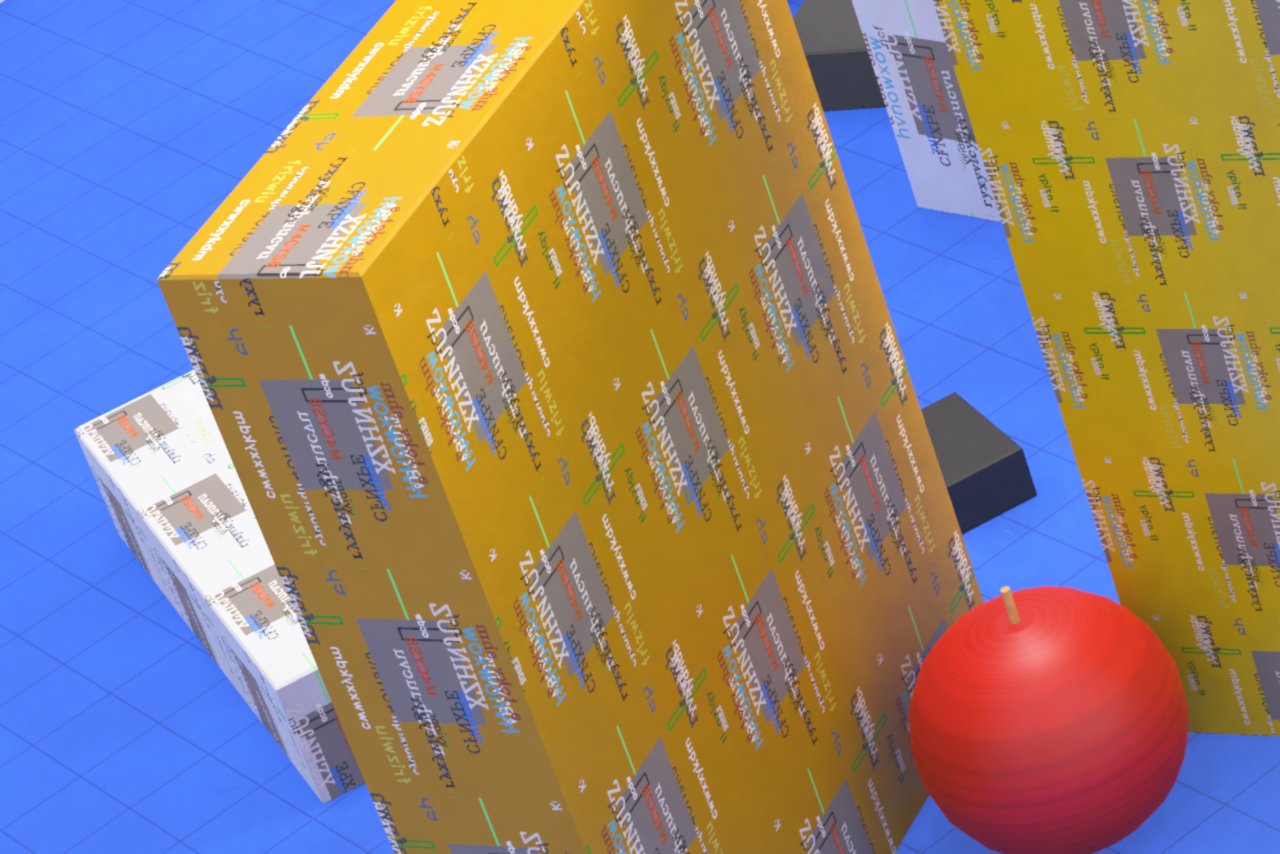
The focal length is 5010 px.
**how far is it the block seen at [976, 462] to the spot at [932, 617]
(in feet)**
Around 0.3 feet, point to point.

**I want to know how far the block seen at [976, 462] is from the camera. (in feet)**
The depth is 4.7 feet.

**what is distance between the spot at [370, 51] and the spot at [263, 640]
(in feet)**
Roughly 0.9 feet in a straight line.

